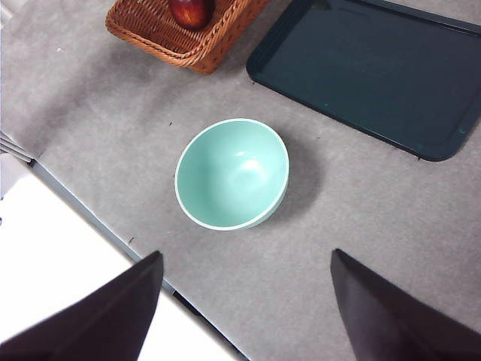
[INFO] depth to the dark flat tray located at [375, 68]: 38.8cm
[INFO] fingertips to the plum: 43.6cm
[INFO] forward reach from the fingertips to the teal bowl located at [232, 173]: 26.0cm
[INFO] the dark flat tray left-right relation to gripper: Right
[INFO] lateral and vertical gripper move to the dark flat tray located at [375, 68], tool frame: 14.7cm to the right; 4.9cm up
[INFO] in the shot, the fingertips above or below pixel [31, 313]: Above
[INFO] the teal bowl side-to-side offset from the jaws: 1.6cm to the left
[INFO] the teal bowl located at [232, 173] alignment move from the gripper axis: 1.6cm to the left; 6.1cm down
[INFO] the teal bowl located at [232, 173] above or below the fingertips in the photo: Above
